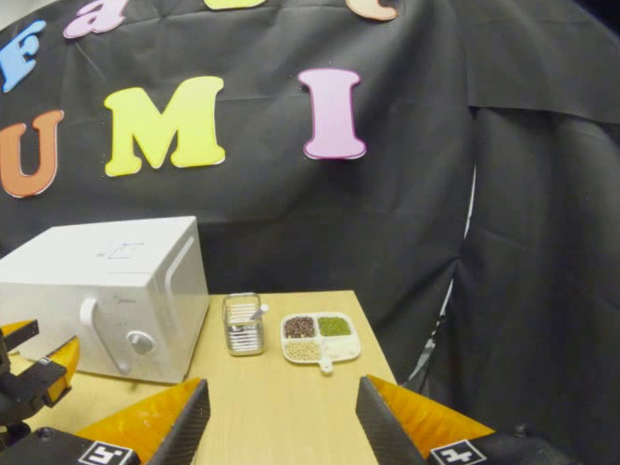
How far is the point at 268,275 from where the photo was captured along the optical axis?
872 mm

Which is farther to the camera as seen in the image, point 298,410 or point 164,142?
point 164,142

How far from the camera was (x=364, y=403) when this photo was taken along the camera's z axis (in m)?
0.12

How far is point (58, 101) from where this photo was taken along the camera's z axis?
22.53 inches

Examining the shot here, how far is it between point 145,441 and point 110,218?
889 mm

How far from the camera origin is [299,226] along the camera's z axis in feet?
2.75

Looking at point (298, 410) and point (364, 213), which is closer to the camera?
point (298, 410)

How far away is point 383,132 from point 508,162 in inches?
14.44

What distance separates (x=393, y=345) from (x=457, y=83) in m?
1.07

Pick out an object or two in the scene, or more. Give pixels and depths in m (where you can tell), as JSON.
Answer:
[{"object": "wire basket", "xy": [243, 325]}, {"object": "white microwave oven", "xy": [112, 304], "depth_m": 0.348}]

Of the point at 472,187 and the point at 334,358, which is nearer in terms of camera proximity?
the point at 334,358

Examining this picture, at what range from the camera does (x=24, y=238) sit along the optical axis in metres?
0.67

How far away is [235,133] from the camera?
0.75 m

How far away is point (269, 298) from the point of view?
2.578 feet

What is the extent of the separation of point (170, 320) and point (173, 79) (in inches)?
29.00

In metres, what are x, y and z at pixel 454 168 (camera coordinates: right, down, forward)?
(0.446, -0.234, 0.817)

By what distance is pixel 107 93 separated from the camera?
635 millimetres

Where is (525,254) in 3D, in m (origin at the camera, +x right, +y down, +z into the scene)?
(0.575, 0.040, 0.632)
